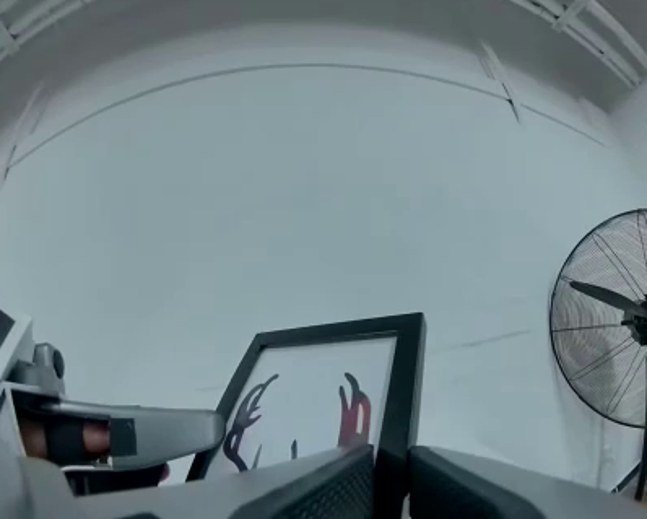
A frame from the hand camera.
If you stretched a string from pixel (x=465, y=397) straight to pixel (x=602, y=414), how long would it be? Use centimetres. 54.2
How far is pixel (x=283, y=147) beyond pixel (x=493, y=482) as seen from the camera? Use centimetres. 69.8
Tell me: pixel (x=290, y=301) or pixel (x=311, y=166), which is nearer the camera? pixel (x=290, y=301)
